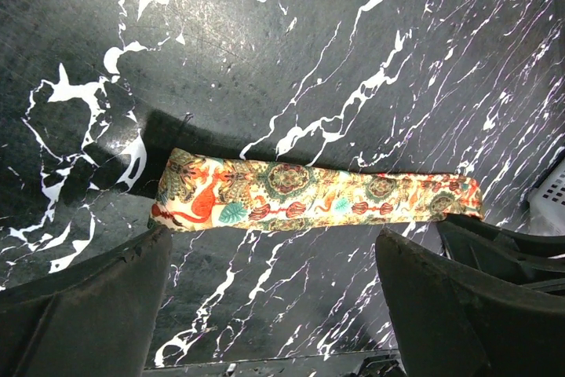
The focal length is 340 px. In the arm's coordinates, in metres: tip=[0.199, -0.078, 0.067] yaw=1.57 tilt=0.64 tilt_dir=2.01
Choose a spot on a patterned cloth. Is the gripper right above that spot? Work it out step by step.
Patterned cloth: pixel (248, 194)
Going straight down, the gripper lands at: (238, 197)
Error right in the image ≈ 0.006 m
Error up in the image ≈ -0.001 m
Image right, in the arm's axes = (cos(yaw), sin(yaw)) = (cos(1.57), sin(1.57)) = (0.001, 1.000)
Image up, in the arm's axes = (-sin(yaw), cos(yaw)) = (-1.000, 0.001)
Move = error right * image right + error up * image up = 0.006 * (0.001, 1.000) + (-0.001) * (-1.000, 0.001) = (0.001, 0.006) m
Target = tip + move = (0.199, -0.078) + (0.001, 0.006) = (0.200, -0.072) m
Distance to move = sqrt(0.001^2 + 0.006^2) = 0.006 m
Lined up (within 0.02 m)? 0.006 < 0.02, so yes
